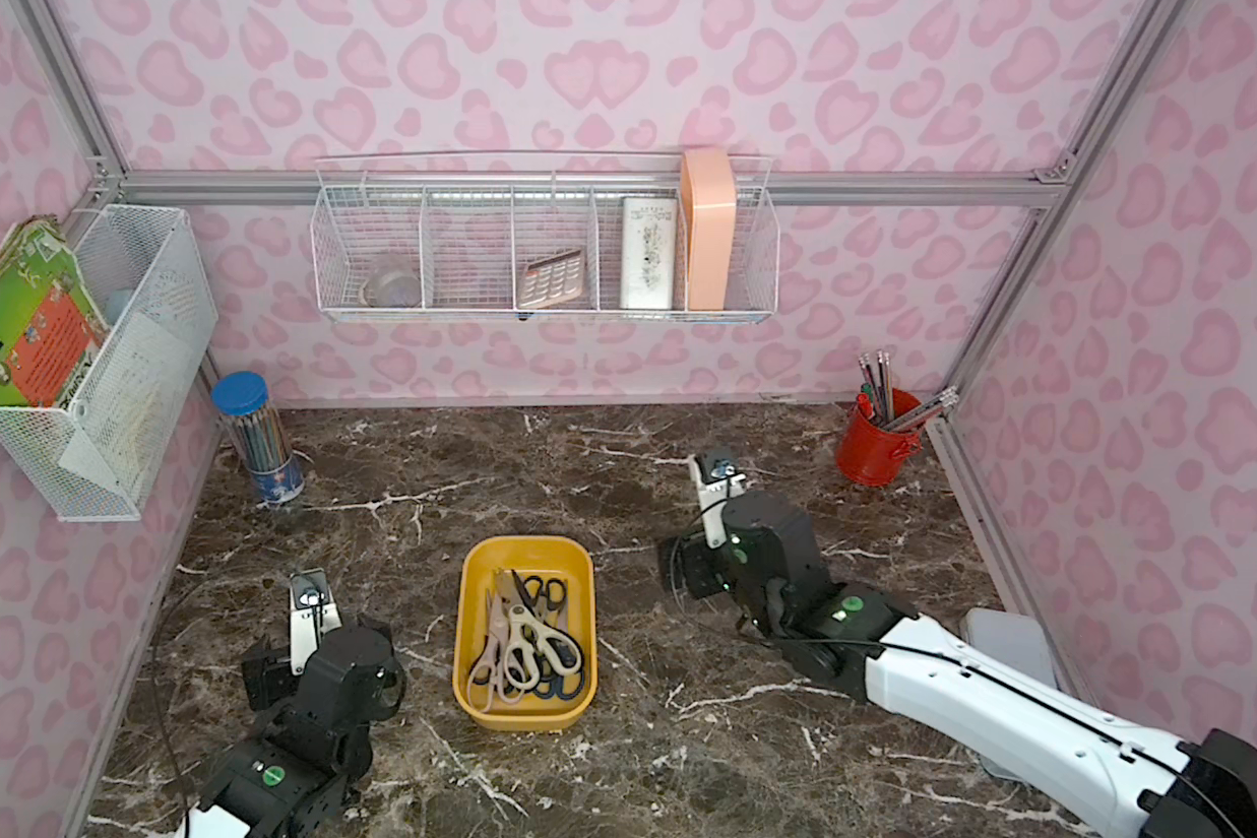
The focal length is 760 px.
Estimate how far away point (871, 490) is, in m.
1.127
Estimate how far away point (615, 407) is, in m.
1.228
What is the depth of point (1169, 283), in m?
0.850
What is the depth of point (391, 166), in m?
0.967
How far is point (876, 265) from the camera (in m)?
1.093
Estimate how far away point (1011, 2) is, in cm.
83.3
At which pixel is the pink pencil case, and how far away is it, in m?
(709, 174), 0.836 m
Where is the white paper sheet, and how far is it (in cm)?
(124, 424), 83.9 cm
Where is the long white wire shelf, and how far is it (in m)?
(463, 238), 1.021 m
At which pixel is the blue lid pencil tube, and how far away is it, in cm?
(277, 474), 108.1 cm
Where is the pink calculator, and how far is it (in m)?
(552, 279), 0.960 m
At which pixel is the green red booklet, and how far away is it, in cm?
(26, 326), 73.1 cm
